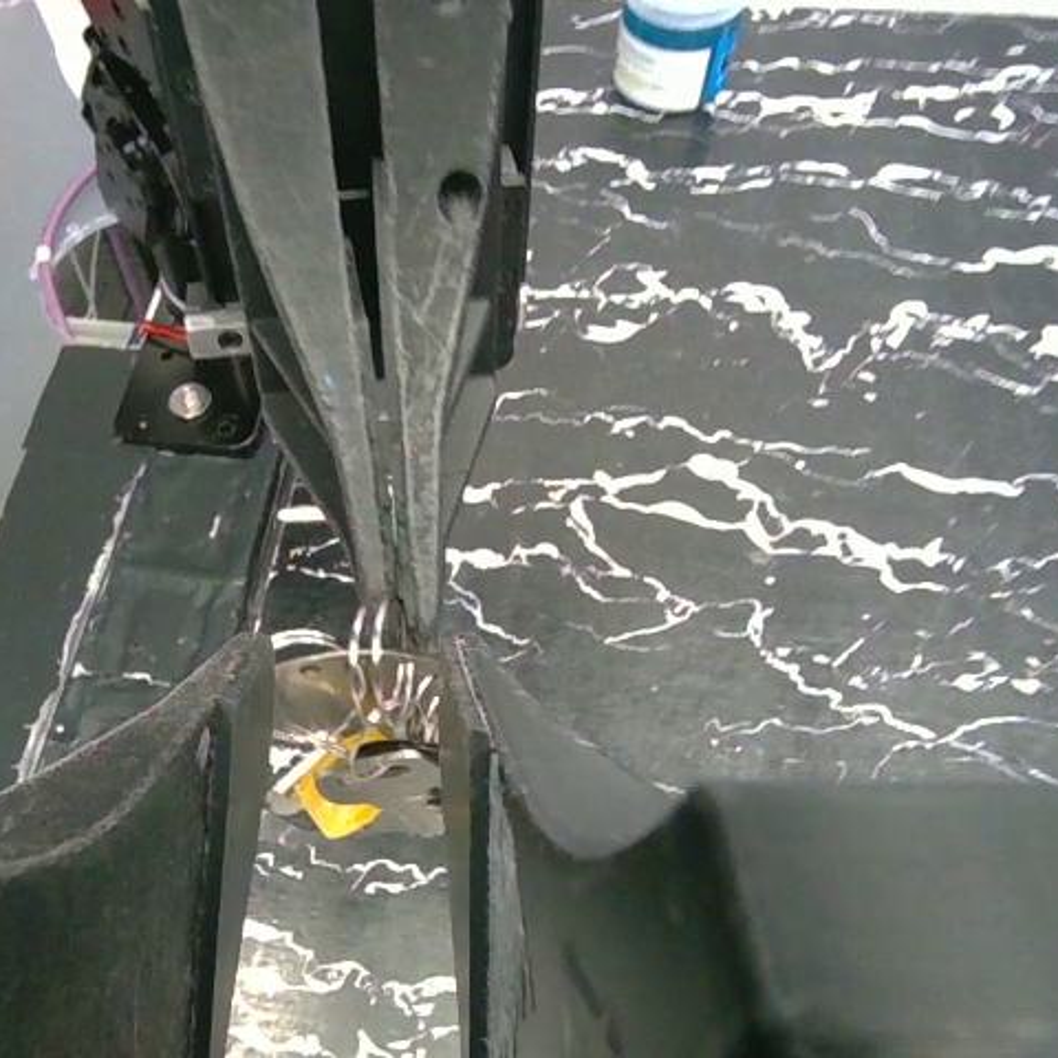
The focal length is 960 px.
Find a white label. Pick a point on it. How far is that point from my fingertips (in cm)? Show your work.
Where the fingertips would meet: pixel (350, 652), depth ≈ 14.9 cm
White label: pixel (662, 76), depth ≈ 52.5 cm
Ahead = object depth − fingertip depth = 52.5 − 14.9 = 37.6 cm
Right of the fingertips ≈ 15.3 cm
Down from the fingertips ≈ -27.3 cm
Total distance = √(ahead² + right² + down²) = √(37.6² + 15.3² + (-27.3)²) = 48.9 cm
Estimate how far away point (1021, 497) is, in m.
0.406
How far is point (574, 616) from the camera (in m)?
0.392
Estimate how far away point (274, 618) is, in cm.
40.1
